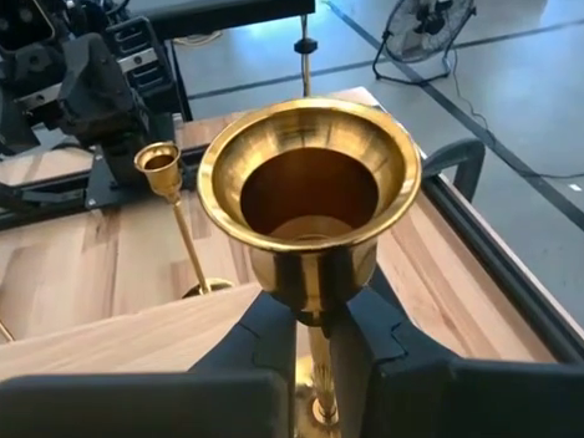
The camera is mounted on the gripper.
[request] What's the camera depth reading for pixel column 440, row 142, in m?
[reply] About 2.12 m
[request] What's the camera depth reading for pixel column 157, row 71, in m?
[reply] About 0.33 m
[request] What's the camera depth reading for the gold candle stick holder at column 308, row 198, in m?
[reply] About 0.10 m
